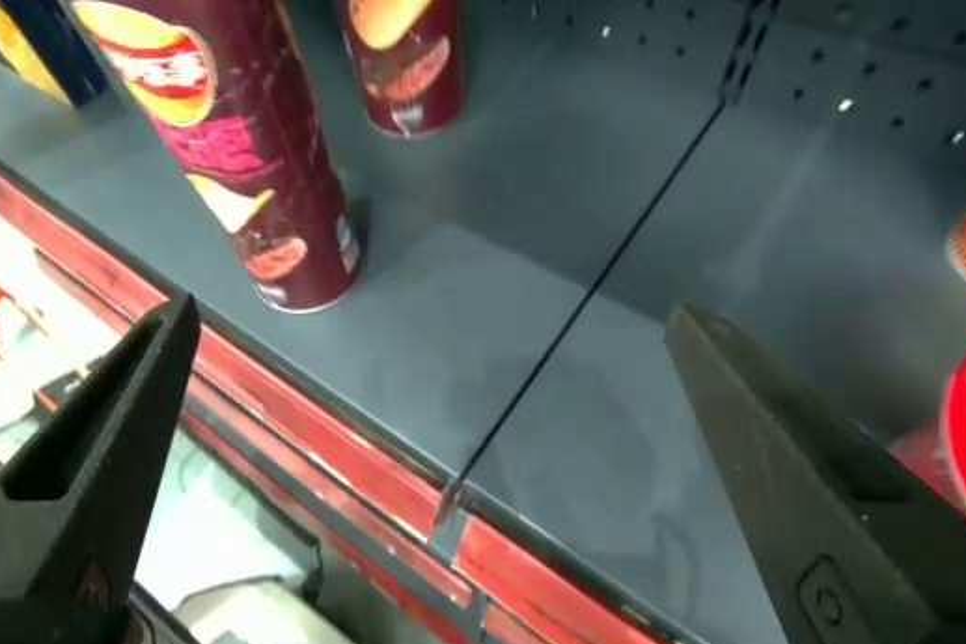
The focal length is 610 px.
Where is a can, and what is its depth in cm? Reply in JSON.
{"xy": [204, 58], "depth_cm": 20.4}
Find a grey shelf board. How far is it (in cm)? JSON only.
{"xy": [814, 204], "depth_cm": 33.5}
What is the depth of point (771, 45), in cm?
34.5
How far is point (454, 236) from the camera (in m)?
0.356
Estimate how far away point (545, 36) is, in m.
0.427
